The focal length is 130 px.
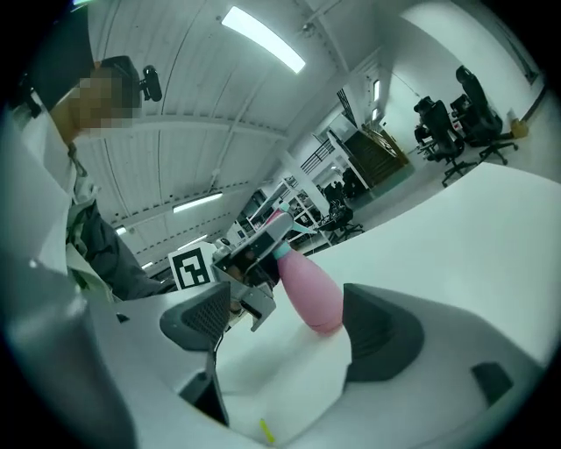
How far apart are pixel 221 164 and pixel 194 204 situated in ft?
3.533

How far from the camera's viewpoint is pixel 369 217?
8.261 ft

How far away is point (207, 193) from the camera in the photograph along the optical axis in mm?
3100

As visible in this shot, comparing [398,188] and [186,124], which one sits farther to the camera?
[398,188]

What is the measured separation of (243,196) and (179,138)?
3152 millimetres

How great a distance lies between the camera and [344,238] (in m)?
2.453

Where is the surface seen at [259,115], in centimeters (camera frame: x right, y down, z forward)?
(-43.6, -190.9, 200.7)

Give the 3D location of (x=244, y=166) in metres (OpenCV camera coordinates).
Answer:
(-0.993, -1.396, 3.165)

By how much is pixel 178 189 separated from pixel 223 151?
1.236 m

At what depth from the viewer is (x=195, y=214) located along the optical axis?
11.461 feet

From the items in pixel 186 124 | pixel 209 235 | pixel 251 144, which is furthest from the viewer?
pixel 209 235

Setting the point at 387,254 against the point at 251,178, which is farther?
the point at 251,178

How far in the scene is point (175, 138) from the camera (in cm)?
139.5

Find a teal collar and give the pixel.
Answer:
(280, 248)

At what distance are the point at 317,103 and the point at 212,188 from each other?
3203mm

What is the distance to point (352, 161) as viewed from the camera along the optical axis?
387.4 centimetres

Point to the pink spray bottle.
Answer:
(314, 294)

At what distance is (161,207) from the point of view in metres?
2.266

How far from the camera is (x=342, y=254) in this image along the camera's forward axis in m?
0.427
